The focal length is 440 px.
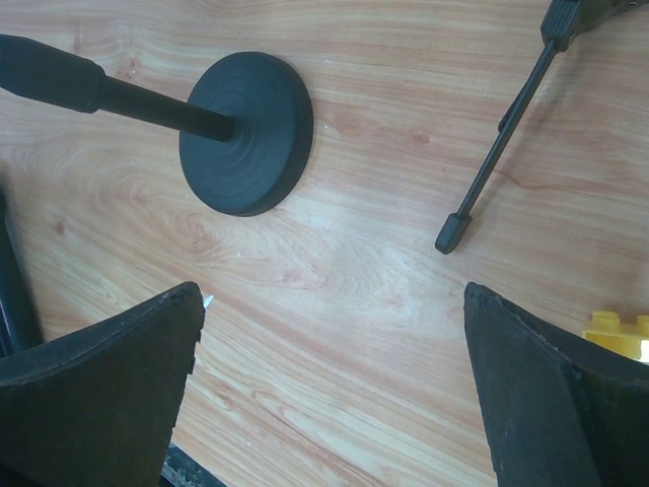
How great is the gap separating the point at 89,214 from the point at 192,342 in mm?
323

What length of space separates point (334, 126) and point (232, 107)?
7.2cm

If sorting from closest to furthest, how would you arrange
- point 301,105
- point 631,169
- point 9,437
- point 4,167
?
point 9,437, point 631,169, point 301,105, point 4,167

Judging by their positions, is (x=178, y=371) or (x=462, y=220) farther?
(x=462, y=220)

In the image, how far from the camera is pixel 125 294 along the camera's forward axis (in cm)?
37.8

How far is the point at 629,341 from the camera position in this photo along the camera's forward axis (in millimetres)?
159

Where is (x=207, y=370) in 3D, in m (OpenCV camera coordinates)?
(-0.085, 0.093, 0.323)

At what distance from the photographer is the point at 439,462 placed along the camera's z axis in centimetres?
22.8

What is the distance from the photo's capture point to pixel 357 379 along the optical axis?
0.839 ft

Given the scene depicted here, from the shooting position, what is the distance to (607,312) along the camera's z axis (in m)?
0.179

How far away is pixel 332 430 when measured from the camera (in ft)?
0.868

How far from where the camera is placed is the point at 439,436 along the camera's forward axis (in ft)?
0.749

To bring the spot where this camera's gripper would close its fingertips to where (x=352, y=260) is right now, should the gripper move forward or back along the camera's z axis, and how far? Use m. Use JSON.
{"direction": "forward", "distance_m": 0.109}

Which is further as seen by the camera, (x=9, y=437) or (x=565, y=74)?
(x=565, y=74)

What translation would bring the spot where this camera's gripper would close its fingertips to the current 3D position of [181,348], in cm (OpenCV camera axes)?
(-4.4, 1.4, -1.7)

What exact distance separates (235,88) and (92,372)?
0.238 m

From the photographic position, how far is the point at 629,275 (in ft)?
0.600

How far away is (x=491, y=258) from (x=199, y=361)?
224mm

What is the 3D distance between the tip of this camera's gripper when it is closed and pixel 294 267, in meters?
0.133

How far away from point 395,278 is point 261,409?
13.4 centimetres

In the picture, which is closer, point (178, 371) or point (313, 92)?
point (178, 371)

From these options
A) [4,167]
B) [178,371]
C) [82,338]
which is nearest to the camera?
[82,338]

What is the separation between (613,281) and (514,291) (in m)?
0.042

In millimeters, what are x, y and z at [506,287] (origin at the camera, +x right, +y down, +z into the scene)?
(90, 22, 211)

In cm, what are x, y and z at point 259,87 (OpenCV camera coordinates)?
(-4.1, -9.9, 27.9)

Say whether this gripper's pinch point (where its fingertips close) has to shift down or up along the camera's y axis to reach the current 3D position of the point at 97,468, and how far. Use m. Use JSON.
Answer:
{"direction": "down", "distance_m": 0.029}

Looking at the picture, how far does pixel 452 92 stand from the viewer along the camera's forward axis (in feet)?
0.742
